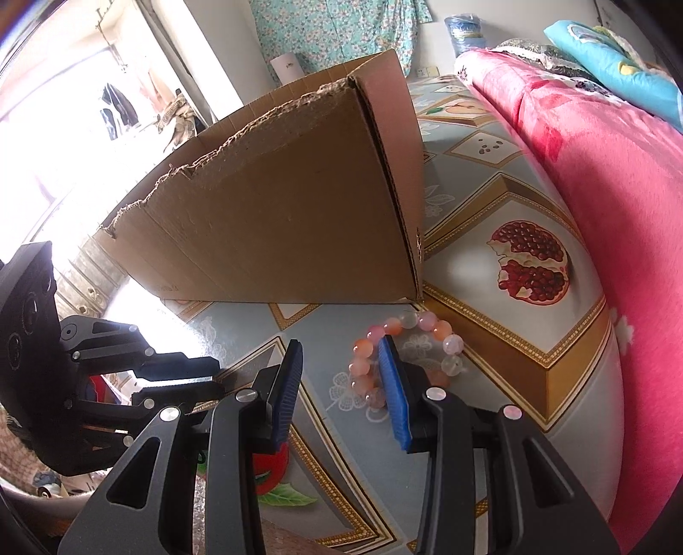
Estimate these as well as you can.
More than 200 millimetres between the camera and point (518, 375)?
No
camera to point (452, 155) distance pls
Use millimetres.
Roughly 212 millimetres from the viewpoint.
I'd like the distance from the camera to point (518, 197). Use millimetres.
It's about 147 millimetres away.
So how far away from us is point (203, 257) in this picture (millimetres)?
Around 150 millimetres.
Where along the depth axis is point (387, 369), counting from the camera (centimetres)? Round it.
10 centimetres, roughly.
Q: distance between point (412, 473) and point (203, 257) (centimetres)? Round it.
roughly 16 centimetres
